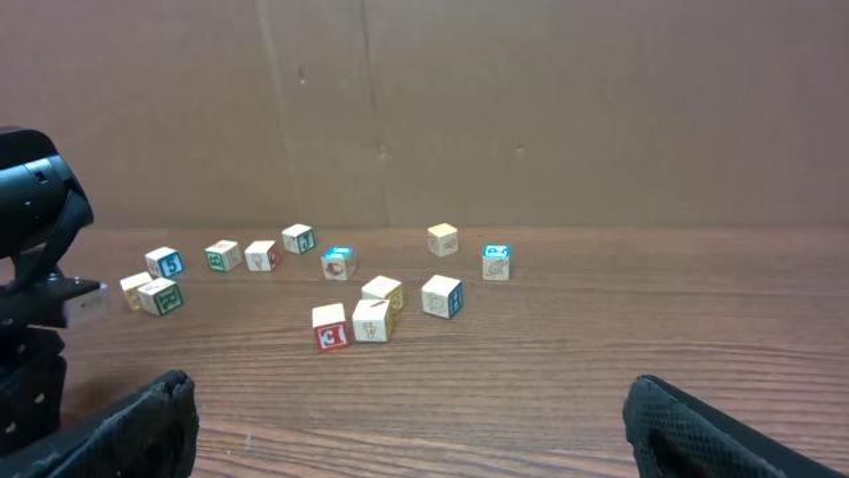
- Rotate the picture so its left edge becomes the top. Is the hammer-print cube at pixel x=163, y=259 now above or below the white cube at pixel x=373, y=318?
= above
- If the white cube at pixel x=373, y=318 were exchanged with the hammer-print cube at pixel x=163, y=259, would the white cube at pixel x=373, y=318 have to travel rightward in the camera's view?
= no
